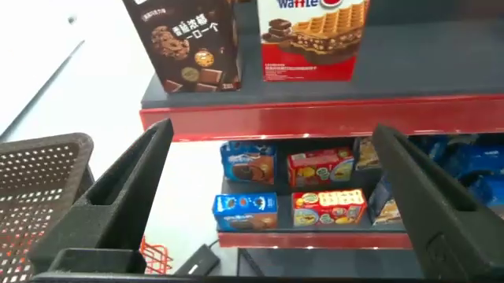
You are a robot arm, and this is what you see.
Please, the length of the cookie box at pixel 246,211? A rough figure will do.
approximately 125 mm
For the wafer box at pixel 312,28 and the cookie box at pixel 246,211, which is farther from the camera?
the cookie box
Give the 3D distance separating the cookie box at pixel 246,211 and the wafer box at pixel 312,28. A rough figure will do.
approximately 378 mm
